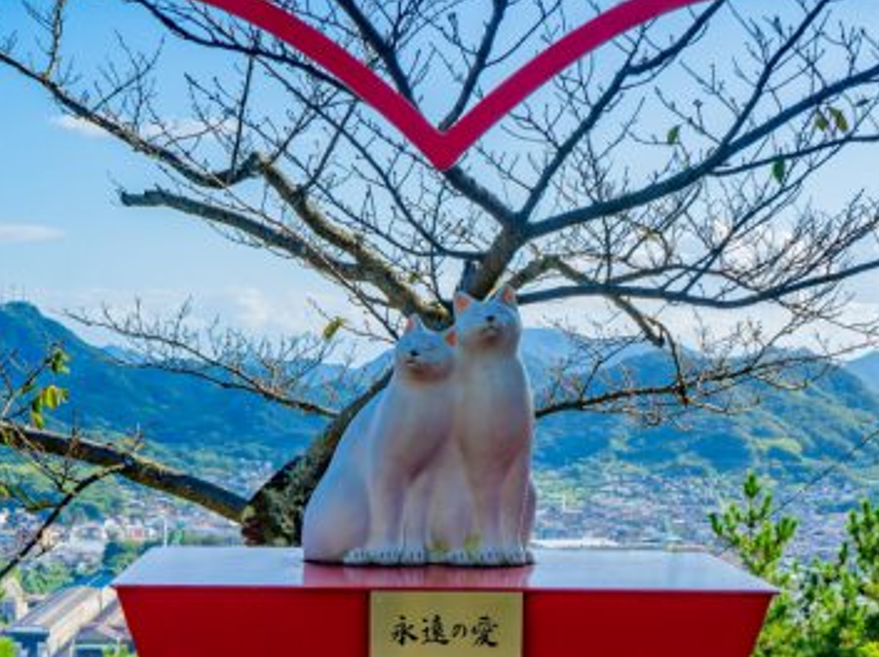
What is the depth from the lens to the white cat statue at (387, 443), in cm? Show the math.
Edges: (416, 321), (367, 564)
Actual span parallel to the image plane: about 40.0 cm
Span in the image = sqrt((416 - 367)^2 + (564 - 321)^2) = 248 px
Focal length: about 1700 px
Depth = focal length * actual span / span in the image = 1700 * 40.0 / 248 = 274.2 cm
